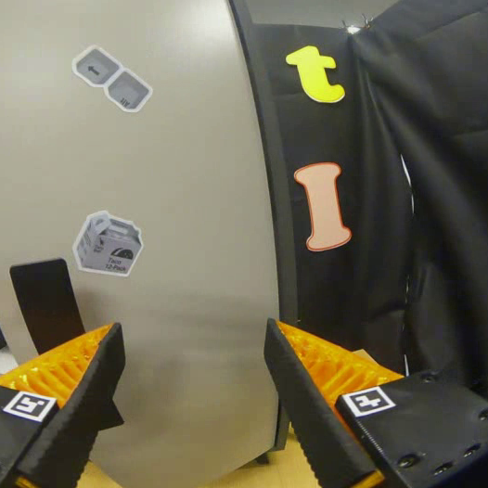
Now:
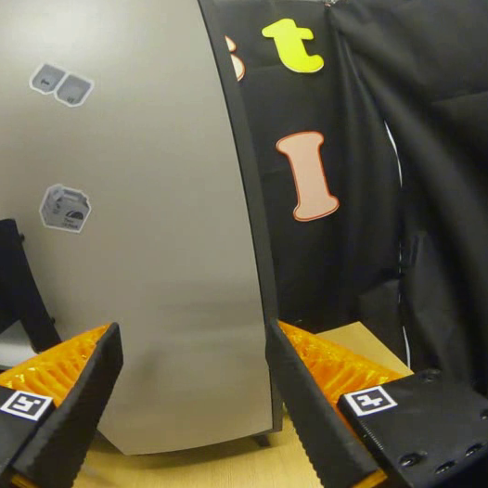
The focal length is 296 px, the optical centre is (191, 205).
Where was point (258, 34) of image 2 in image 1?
[282, 61]
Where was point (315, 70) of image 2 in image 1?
[336, 101]
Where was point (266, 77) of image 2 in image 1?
[288, 105]
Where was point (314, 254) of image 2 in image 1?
[325, 284]
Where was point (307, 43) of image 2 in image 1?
[329, 72]
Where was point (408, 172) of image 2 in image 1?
[420, 204]
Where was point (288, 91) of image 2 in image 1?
[308, 120]
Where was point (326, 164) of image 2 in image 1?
[341, 196]
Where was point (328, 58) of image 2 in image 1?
[349, 88]
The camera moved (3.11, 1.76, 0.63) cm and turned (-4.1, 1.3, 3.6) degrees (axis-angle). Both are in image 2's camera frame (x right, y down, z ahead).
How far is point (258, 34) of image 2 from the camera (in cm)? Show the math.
In image 1: (282, 61)
Lens distortion: too large to triangulate
Depth ≈ 87.1 cm
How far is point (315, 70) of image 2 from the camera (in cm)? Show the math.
In image 1: (336, 101)
Lens distortion: too large to triangulate
Depth ≈ 89.4 cm
